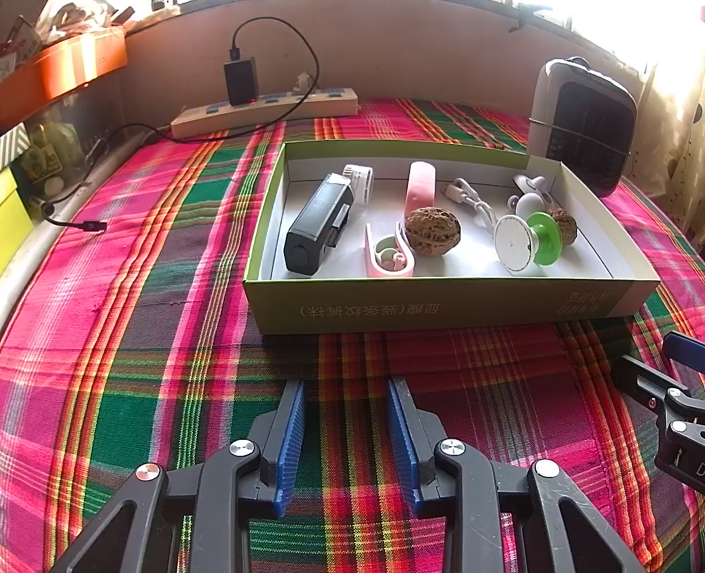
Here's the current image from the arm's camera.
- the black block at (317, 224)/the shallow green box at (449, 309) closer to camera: shallow green box
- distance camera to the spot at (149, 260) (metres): 0.18
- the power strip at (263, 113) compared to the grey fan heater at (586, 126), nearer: grey fan heater
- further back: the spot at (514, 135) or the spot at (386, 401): spot at (514, 135)
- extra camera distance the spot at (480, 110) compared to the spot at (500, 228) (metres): 0.29
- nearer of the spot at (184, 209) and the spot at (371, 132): spot at (184, 209)
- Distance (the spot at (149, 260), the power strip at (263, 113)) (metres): 0.27
